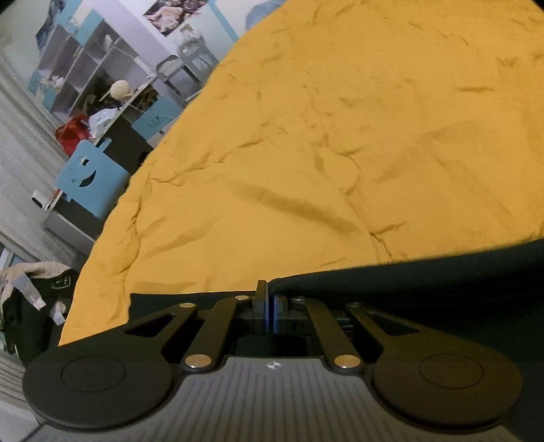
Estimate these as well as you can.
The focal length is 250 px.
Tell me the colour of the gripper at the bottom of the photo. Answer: The gripper is black.
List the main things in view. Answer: Yellow-orange bedspread, black gripper, dark fabric, blue chair, shelves, patterned curtain
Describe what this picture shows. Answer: A black gripper is held over a bed with a wrinkled yellow-orange cover and some dark fabric on it, with a blue chair and shelves in the background.
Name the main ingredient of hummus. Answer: Chickpeas
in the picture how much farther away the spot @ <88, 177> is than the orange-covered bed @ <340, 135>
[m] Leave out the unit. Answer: 0.938
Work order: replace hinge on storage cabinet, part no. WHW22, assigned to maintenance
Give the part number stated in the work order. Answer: WHW22
